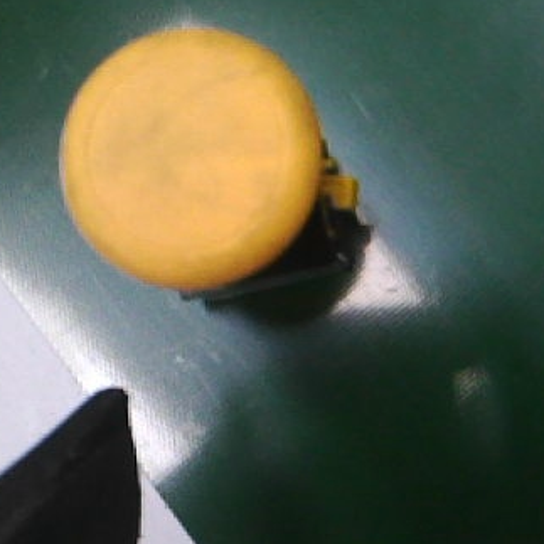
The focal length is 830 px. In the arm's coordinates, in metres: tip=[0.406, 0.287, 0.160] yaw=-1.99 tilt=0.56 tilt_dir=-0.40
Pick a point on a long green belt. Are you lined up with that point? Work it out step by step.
Long green belt: pixel (361, 448)
Going straight down, the gripper lands at: (372, 424)
Offset right in the image ≈ -0.002 m
Offset up in the image ≈ -0.005 m
Image right, in the arm's axes = (cos(yaw), sin(yaw)) = (cos(-1.99), sin(-1.99)) = (-0.407, -0.913)
Image up, in the arm's axes = (-sin(yaw), cos(yaw)) = (0.913, -0.407)
Move = offset right · image right + offset up · image up = -0.002 · (-0.407, -0.913) + (-0.005) · (0.913, -0.407) = (-0.004, 0.004) m
Goal = tip + move = (0.406, 0.287) + (-0.004, 0.004) = (0.402, 0.291) m
Length of the move = √((-0.004)² + 0.004²) = 0.006 m
Lined up (within 0.02 m)? 0.006 < 0.02, so yes
